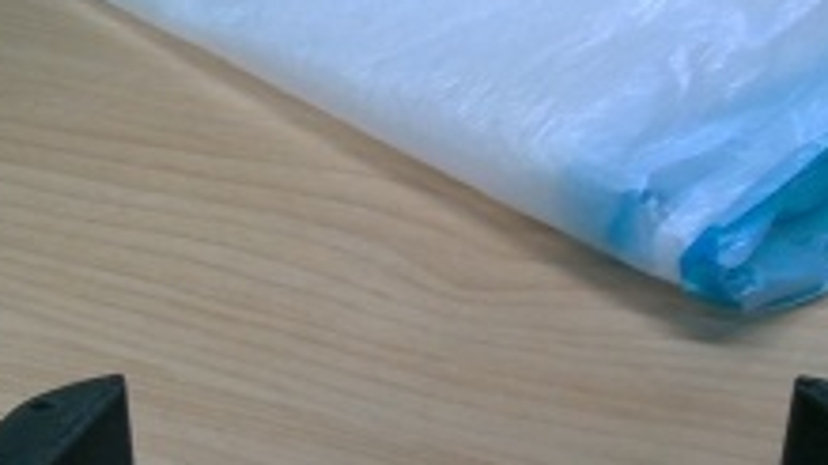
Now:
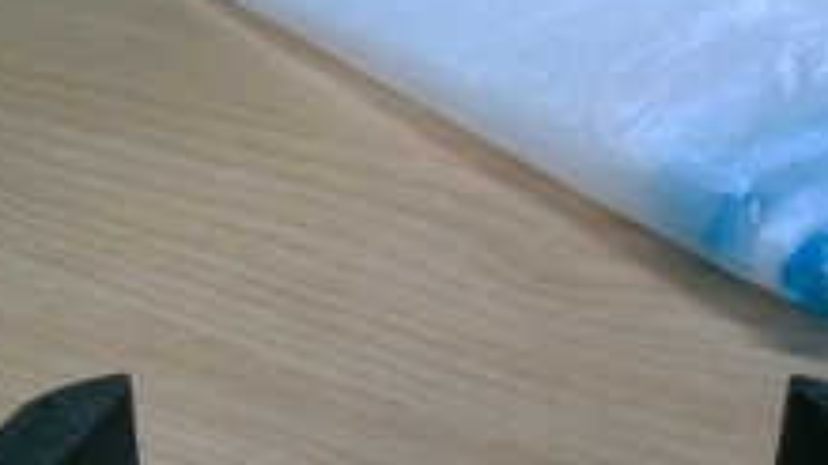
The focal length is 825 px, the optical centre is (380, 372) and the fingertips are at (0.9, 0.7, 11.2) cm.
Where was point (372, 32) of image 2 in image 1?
[286, 48]
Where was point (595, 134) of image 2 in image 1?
[502, 139]
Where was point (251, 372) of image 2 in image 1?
[176, 394]
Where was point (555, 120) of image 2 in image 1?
[464, 128]
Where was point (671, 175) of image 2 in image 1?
[574, 176]
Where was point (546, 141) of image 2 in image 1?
[457, 149]
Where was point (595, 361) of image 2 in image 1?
[509, 361]
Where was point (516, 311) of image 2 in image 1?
[433, 317]
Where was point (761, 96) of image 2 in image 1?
[657, 94]
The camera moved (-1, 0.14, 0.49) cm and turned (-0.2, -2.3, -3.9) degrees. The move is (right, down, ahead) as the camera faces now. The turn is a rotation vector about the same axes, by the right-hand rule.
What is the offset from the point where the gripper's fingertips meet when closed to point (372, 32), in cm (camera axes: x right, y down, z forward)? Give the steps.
Match in image 1: (286, 48)
Lens distortion: small
Without the rotation = (286, 48) rotated by (0.2, 2.3, 3.9) degrees = (342, 41)
Parallax in x = 342 - 372 = -30 px
Pixels from centre = 342 - 380 = -38 px
Depth = (focal length * move right - pixels from centre * move ahead) / parallax = (825 * (-1) - (-38) * 0.49) / (-30) = (-825 - (-18.62)) / (-30) = -806.38 / (-30) = 26.9 cm
Right of the camera = (x - centre x) * depth / focal length = (372 - 380) * 26.9 / 825 = -0.3 cm
Down from the camera = (y - centre y) * depth / focal length = (32 - 372) * 26.9 / 825 = -11.1 cm
From the fingertips = (right, down, depth) - fingertips = (-0.3, -11.1, 26.9) - (0.9, 0.7, 11.2) = (-1.2, -11.8, 15.7) cm
Is that point where the fingertips would close? no
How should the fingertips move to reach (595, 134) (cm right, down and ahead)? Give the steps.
Match in image 1: (502, 139)
Lens distortion: small
Without the rotation = (502, 139) rotated by (0.2, 2.3, 3.9) degrees = (552, 144)
Parallax in x = 552 - 595 = -43 px
Pixels from centre = 552 - 380 = 172 px
Depth = (focal length * move right - pixels from centre * move ahead) / parallax = (825 * (-1) - 172 * 0.49) / (-43) = (-825 - 84.28) / (-43) = -909.28 / (-43) = 21.1 cm
Right of the camera = (x - centre x) * depth / focal length = (595 - 380) * 21.1 / 825 = 5.5 cm
Down from the camera = (y - centre y) * depth / focal length = (134 - 372) * 21.1 / 825 = -6.1 cm
From the fingertips = (right, down, depth) - fingertips = (5.5, -6.1, 21.1) - (0.9, 0.7, 11.2) = (4.6, -6.8, 9.9) cm
Is that point where the fingertips would close? no
